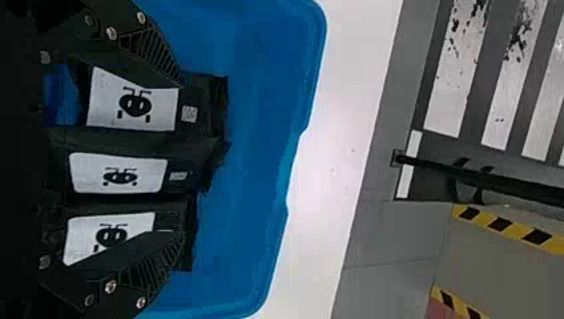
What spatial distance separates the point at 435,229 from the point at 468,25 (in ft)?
4.424

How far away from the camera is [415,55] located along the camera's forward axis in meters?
1.585

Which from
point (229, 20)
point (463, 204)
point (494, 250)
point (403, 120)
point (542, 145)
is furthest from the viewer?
point (542, 145)

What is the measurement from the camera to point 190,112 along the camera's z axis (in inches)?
11.21

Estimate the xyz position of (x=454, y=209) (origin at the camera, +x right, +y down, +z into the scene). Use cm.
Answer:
(121.5, 36.9, 207.2)

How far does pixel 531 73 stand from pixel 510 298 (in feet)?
5.704

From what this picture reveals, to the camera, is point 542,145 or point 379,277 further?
point 542,145

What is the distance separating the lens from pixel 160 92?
0.261 meters

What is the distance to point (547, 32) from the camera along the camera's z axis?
2298 mm

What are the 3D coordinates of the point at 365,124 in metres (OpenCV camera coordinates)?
(0.119, -0.051, 0.434)

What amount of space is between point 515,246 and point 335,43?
2.058 m

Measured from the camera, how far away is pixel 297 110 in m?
0.289

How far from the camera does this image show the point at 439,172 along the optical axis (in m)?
1.441

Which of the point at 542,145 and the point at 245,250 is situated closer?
the point at 245,250

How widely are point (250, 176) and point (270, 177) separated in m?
0.035

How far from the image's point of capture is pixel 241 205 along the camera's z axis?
334mm

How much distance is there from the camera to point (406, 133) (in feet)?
5.453

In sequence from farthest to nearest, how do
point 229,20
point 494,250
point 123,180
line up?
point 494,250, point 229,20, point 123,180

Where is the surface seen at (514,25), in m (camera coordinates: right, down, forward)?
(1.621, -0.943, 2.035)

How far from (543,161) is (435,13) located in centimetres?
218.8

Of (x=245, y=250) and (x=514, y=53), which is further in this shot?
(x=514, y=53)

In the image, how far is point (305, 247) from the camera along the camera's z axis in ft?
1.370

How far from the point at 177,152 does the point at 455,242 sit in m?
2.310
